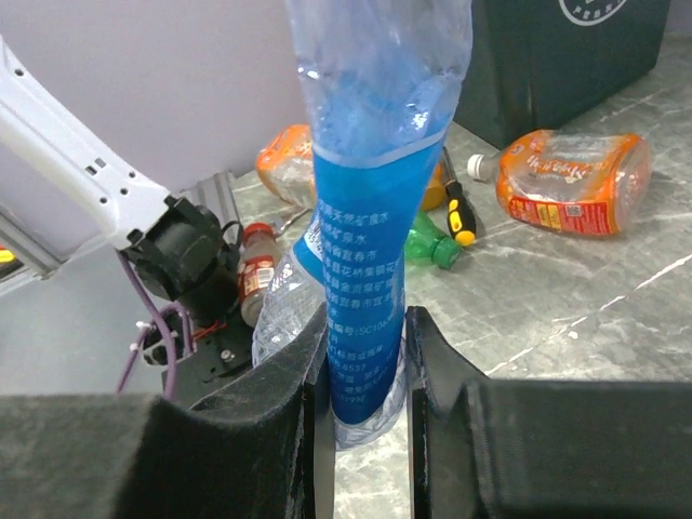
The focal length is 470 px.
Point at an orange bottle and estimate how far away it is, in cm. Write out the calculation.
Pixel: (572, 178)
Opposite edges: (474, 178), (647, 186)
Apparent span = sqrt((647 - 474)**2 + (186 - 178)**2) = 173 px
True span ~ 19.2 cm
Depth = focal length * true span / apparent span = 470 * 19.2 / 173 = 52.2 cm
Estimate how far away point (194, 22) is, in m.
0.62
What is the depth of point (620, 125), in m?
0.59
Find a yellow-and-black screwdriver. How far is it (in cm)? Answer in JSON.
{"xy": [461, 213], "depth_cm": 52.1}
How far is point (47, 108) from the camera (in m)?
0.39
